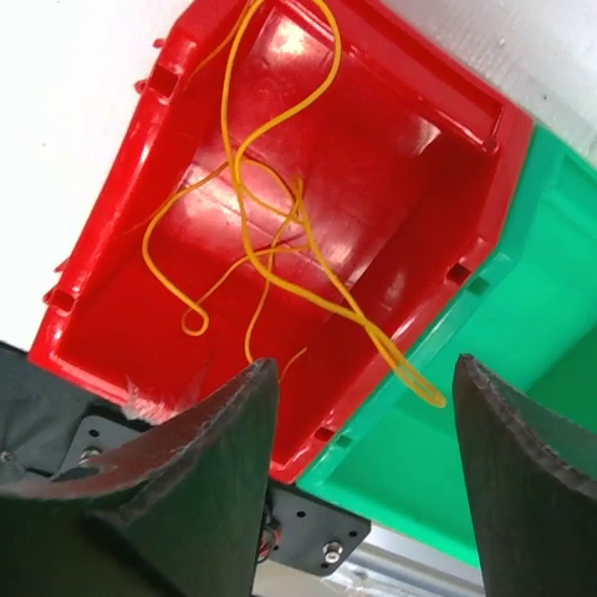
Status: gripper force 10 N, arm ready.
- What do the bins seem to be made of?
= Shiny hard plastic
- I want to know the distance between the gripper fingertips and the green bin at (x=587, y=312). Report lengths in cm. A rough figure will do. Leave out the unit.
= 18
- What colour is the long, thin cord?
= The cord is yellow-orange.
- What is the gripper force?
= 10 N
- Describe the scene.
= A red bin and a green bin sit side by side on a pale surface, seen from above. A tangled yellow-orange cord lies in and over the red bin, with one end reaching towards the green one. Two dark gripper fingers come in from the bottom of the view.
